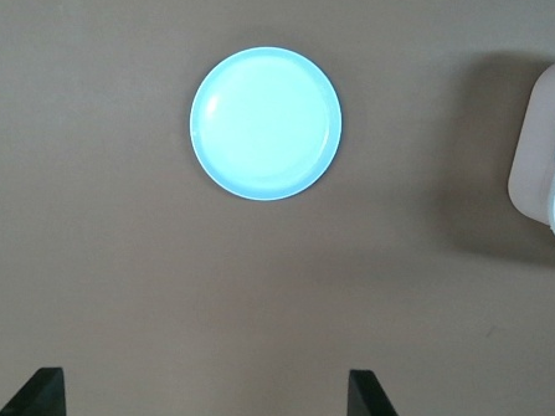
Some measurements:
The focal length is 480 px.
How far into the scene is the blue plate, counting from the camera? Answer in a sentence. Not visible? Then just say "n/a". -> The estimated depth of the blue plate from the camera is 604 millimetres.
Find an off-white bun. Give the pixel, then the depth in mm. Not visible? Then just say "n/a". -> n/a
